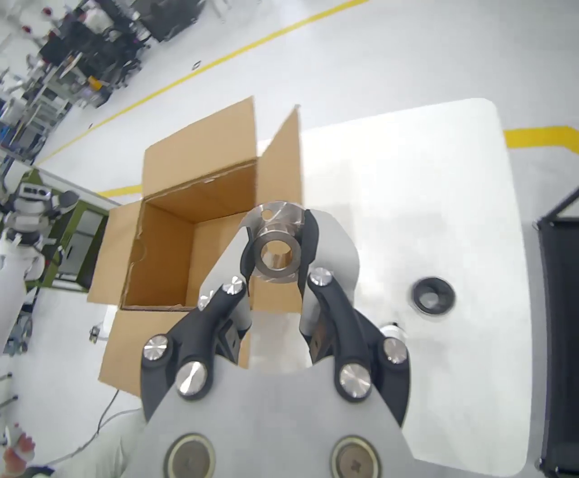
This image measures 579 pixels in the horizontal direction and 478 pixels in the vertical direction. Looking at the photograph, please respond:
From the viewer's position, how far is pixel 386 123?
1.472 ft

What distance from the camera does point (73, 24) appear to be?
2.668 m

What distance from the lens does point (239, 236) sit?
11.5 cm

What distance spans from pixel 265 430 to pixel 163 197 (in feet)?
1.599

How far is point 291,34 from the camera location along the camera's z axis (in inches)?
75.26

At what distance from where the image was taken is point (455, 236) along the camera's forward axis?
333mm

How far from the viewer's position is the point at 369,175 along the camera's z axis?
1.417 feet

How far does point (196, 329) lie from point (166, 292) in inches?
19.33

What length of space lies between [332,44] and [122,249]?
204.6cm

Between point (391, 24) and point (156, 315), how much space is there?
216.2 centimetres

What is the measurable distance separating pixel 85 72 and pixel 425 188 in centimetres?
491.2

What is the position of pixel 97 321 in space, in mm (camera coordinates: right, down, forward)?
(-1463, 729, 1656)

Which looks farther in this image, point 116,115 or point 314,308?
point 116,115

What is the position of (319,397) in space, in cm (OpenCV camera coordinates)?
(1.0, 4.4, 5.4)

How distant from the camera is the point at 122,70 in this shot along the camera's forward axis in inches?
127.44

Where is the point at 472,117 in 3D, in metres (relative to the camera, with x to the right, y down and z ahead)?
(0.366, -0.212, 0.371)

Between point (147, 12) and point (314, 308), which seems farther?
point (147, 12)

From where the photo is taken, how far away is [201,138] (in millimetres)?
407

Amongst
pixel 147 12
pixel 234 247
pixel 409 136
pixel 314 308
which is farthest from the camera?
pixel 147 12

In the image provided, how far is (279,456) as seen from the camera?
4.4 cm

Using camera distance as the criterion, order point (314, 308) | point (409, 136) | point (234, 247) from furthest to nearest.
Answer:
1. point (409, 136)
2. point (234, 247)
3. point (314, 308)

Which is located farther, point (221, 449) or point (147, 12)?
point (147, 12)

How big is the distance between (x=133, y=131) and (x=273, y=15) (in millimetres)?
2070
